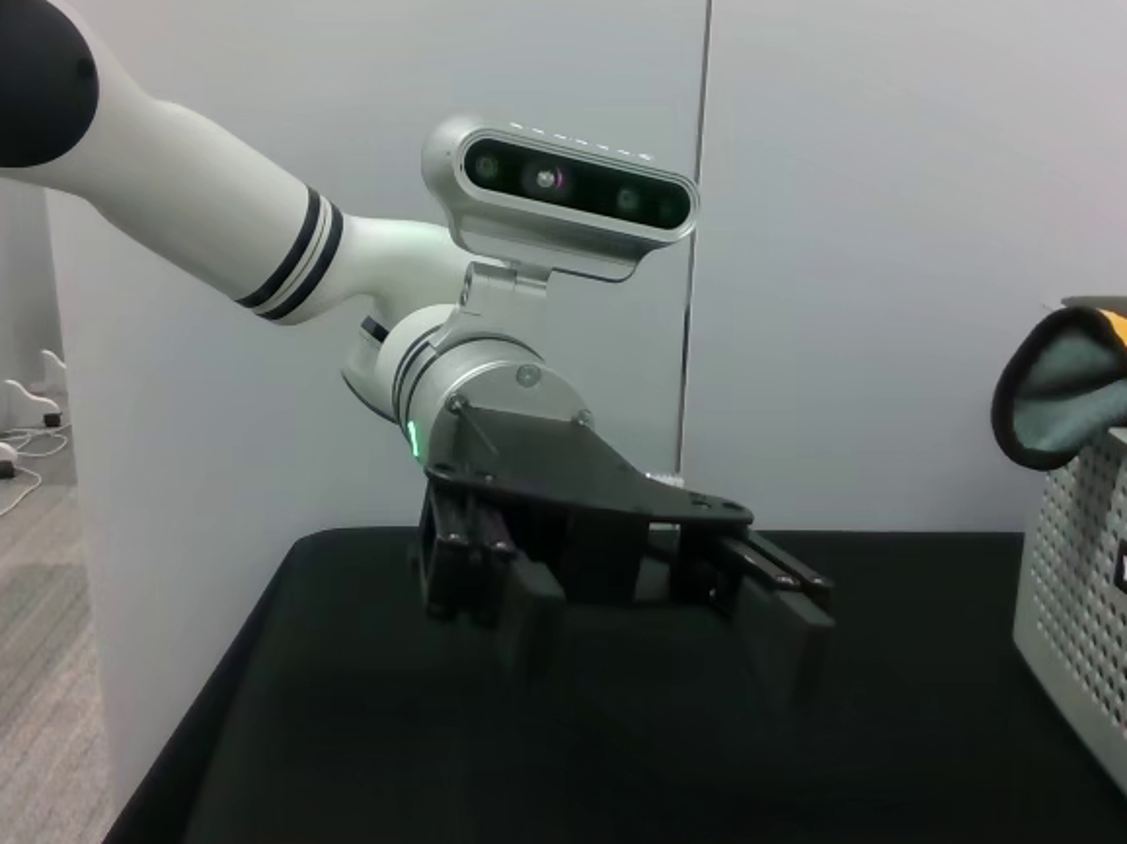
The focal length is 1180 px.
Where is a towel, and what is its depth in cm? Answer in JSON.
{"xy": [1071, 386], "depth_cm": 52.5}
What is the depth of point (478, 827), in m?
0.470
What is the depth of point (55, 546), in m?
2.526
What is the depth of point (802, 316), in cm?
76.8
